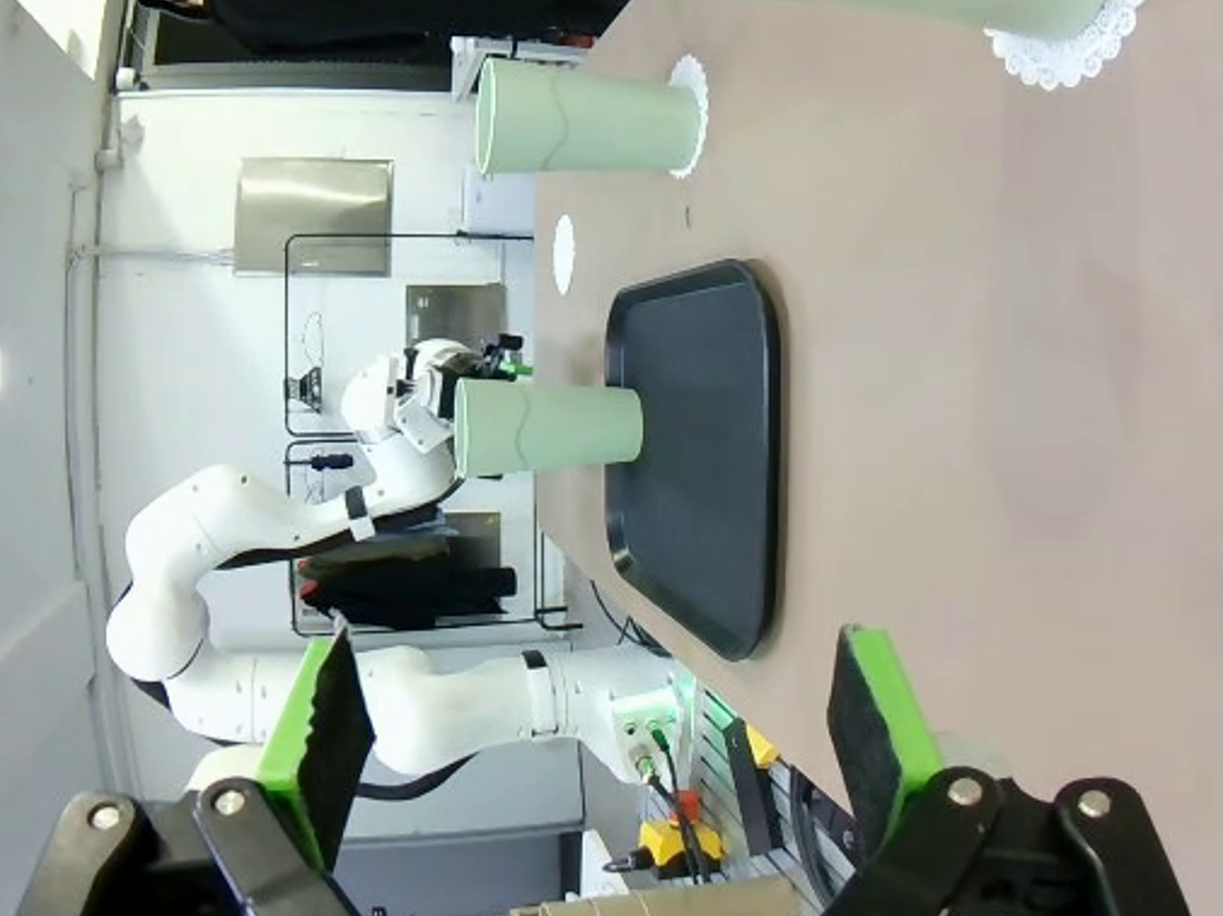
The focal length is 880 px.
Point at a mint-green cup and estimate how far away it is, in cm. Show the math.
Pixel: (513, 428)
Edges: (455, 428), (641, 428)
Size in pixels = 641 - 455 = 186 px
Physical size ≈ 16.2 cm
Depth = focal length * physical size / size in pixels = 880 * 16.2 / 186 = 76.6 cm
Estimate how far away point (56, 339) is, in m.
3.515
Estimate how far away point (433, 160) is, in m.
4.396
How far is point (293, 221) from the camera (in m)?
4.215
